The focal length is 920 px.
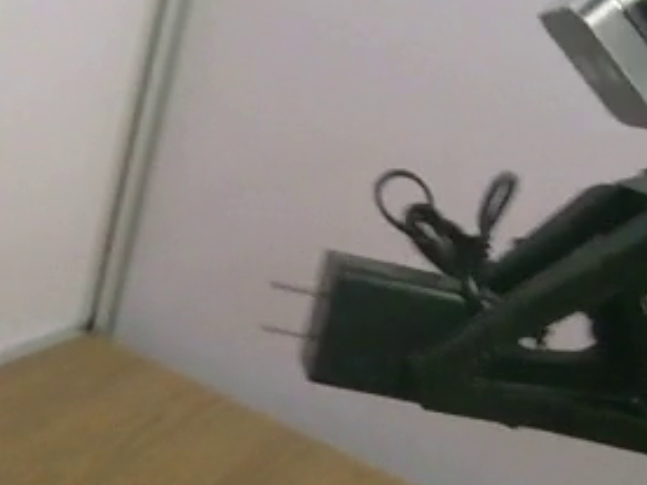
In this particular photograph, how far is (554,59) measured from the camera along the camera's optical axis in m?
0.725

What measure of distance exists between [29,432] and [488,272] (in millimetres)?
484

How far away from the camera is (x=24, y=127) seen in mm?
730

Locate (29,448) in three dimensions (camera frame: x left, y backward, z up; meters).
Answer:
(0.212, -0.638, -0.148)

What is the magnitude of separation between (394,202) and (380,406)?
7.04 inches

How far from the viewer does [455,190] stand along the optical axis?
766 mm

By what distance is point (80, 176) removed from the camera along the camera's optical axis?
82.1cm

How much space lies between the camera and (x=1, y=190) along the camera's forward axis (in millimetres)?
728

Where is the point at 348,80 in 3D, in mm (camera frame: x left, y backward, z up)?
(-19, -789, 133)

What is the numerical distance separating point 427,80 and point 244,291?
9.85 inches

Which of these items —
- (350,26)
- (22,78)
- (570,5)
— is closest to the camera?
(570,5)

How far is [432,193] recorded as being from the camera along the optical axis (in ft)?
2.534

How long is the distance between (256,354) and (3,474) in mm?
304

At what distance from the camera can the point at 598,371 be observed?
10.33 inches

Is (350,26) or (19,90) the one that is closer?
(19,90)

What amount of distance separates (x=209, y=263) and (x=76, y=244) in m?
0.127

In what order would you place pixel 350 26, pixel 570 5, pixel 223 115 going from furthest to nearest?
pixel 223 115
pixel 350 26
pixel 570 5

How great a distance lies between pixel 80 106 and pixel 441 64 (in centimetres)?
30.3

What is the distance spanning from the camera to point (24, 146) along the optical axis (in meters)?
0.736

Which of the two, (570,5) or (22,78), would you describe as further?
(22,78)

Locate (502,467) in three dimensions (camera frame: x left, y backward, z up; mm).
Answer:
(-149, -773, -189)

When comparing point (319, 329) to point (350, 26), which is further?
point (350, 26)

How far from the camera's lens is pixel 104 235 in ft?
2.908
